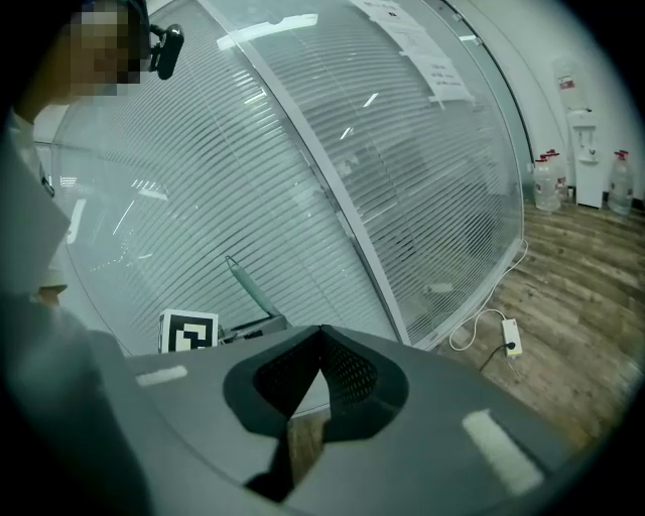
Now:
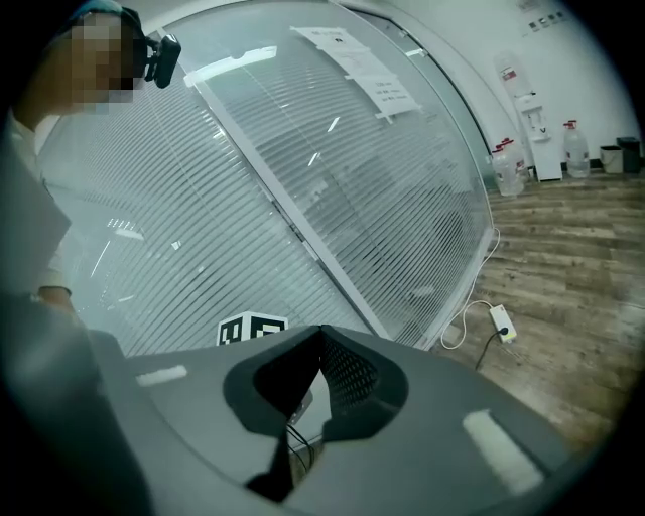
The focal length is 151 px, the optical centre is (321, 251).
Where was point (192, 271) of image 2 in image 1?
[219, 236]
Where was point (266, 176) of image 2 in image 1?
[311, 142]
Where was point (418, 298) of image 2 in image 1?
[435, 294]
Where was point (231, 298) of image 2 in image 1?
[257, 267]
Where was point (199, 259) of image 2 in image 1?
[228, 222]
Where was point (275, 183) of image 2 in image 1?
[320, 151]
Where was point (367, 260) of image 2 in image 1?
[398, 246]
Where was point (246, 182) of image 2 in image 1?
[288, 147]
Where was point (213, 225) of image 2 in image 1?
[247, 188]
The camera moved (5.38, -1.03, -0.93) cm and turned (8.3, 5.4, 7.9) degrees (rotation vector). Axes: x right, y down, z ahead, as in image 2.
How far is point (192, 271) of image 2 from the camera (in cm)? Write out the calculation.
In image 1: (219, 236)
Lens distortion: too large to triangulate
Depth ~ 34.3 cm
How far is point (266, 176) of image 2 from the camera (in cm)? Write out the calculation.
In image 1: (311, 142)
Lens distortion: too large to triangulate
Depth ~ 35.5 cm
